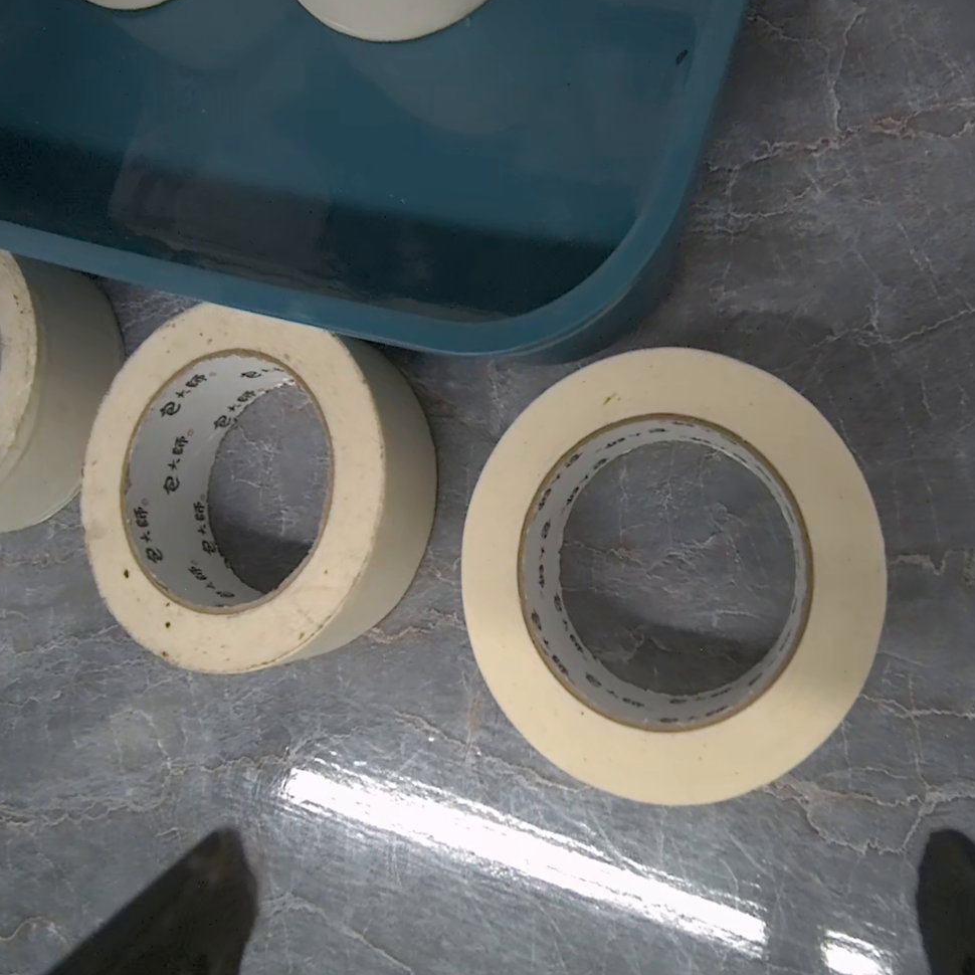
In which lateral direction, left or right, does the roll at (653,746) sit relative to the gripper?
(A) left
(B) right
(B) right
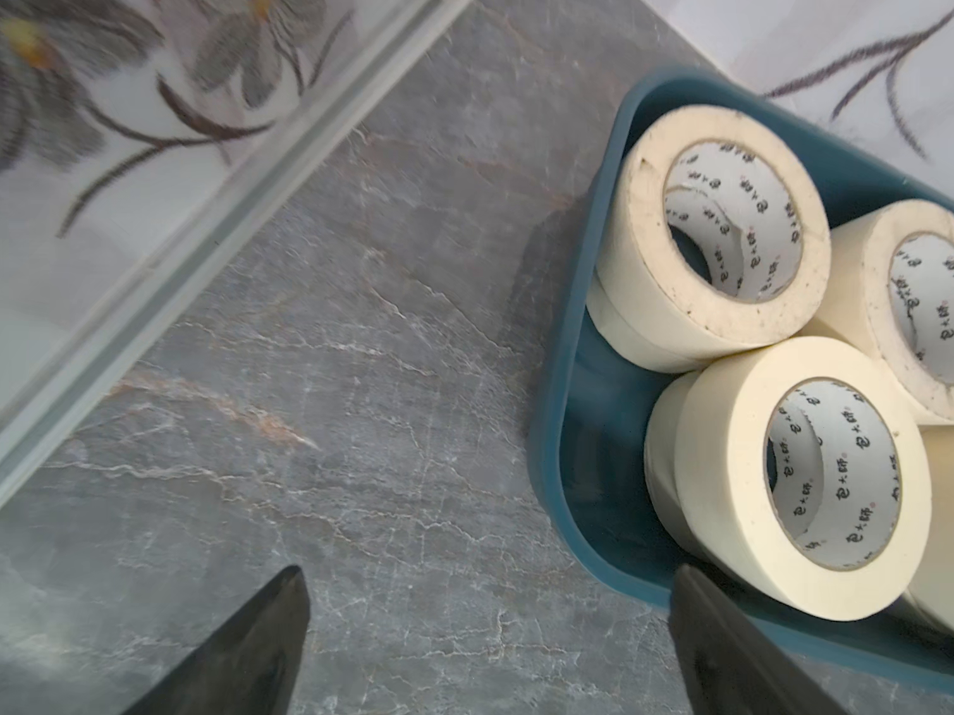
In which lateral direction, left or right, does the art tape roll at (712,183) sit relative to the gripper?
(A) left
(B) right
(B) right
